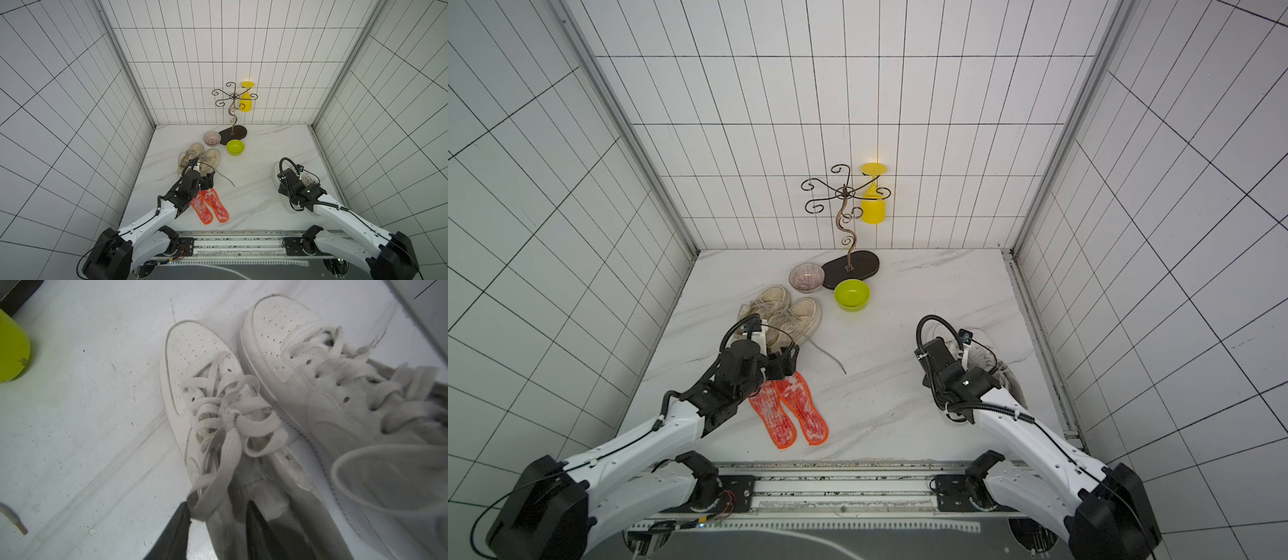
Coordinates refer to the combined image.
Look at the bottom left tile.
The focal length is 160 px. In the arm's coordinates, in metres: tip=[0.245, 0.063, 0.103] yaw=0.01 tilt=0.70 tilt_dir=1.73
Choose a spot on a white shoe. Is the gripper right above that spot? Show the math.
White shoe: pixel (189, 360)
Spot straight below the gripper: (218, 509)
Error right in the picture: about -0.033 m
Error up in the picture: about 0.114 m
Picture right, in the arm's axes = (cos(yaw), sin(yaw)) = (cos(0.01), sin(0.01)) = (1.000, 0.010)
Picture up, in the arm's axes = (-sin(yaw), cos(yaw)) = (-0.010, 1.000)
Move = error right * picture right + error up * picture up = -0.033 * (1.000, 0.010) + 0.114 * (-0.010, 1.000) = (-0.034, 0.114) m
Goal = tip + move = (0.245, 0.063) + (-0.034, 0.114) = (0.211, 0.177) m
Length of the move = sqrt((-0.034)^2 + 0.114^2) = 0.119 m
Lined up (within 0.02 m)? 0.119 >= 0.02, so no
